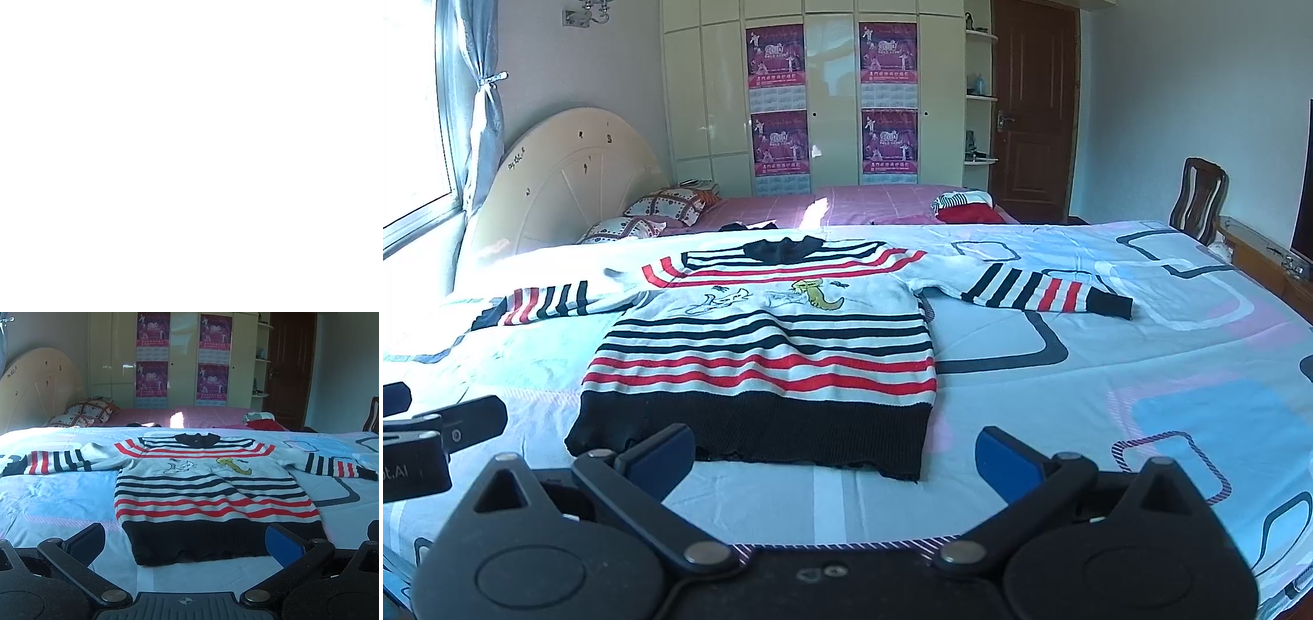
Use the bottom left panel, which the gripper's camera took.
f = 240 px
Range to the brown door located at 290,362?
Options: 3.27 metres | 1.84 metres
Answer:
3.27 metres
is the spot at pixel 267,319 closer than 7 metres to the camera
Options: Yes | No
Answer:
Yes
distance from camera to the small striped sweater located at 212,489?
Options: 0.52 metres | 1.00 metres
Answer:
0.52 metres
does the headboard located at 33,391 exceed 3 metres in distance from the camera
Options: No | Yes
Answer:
No
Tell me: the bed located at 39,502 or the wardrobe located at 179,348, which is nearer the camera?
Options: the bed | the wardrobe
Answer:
the bed
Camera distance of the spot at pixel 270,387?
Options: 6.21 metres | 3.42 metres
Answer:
3.42 metres
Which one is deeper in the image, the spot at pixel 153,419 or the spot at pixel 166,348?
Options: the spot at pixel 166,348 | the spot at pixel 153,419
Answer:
the spot at pixel 166,348
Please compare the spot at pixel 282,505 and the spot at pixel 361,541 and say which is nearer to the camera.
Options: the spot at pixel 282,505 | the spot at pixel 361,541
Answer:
the spot at pixel 361,541
